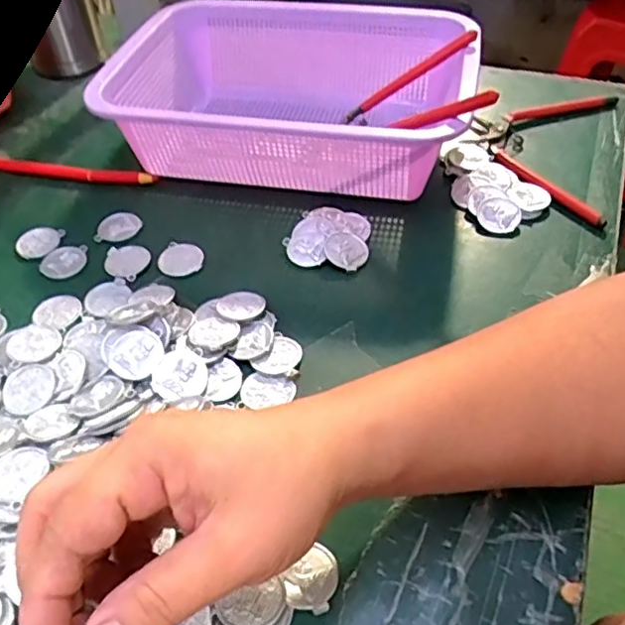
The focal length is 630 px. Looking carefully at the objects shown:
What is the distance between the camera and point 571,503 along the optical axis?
0.971ft

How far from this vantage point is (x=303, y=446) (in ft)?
0.71

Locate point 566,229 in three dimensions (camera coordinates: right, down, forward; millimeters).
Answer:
(174, -57, 429)

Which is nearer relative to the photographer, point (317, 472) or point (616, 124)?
point (317, 472)

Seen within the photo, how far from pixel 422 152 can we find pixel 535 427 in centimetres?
20.8

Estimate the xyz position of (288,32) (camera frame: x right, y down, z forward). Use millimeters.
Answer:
(-21, -237, 531)

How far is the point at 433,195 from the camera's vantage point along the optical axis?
46.1 cm

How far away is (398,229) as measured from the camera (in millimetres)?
434

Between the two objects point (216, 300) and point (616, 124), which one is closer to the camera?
point (216, 300)

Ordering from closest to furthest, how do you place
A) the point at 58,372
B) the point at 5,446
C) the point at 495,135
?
the point at 5,446 → the point at 58,372 → the point at 495,135

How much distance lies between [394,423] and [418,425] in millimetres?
10

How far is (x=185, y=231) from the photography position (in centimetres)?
43.8

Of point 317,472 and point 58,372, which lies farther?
point 58,372

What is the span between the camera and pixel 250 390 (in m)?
0.35

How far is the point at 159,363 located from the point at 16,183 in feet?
0.80

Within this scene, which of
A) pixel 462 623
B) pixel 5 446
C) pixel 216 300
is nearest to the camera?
pixel 462 623

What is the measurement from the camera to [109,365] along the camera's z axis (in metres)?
0.34

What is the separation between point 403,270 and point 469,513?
0.547 ft

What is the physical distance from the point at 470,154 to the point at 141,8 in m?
0.32

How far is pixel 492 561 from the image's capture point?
281 mm

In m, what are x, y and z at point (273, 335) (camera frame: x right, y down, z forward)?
(-0.023, 0.013, 0.366)

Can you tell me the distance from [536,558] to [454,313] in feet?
0.49

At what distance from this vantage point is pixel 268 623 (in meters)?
0.26
